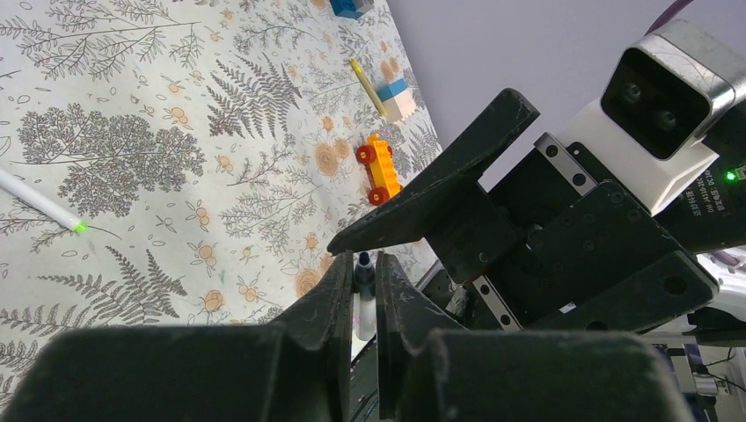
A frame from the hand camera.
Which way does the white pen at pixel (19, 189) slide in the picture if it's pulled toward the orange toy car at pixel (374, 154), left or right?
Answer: Right.
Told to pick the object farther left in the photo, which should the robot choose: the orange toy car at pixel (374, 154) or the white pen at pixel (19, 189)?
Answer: The white pen.
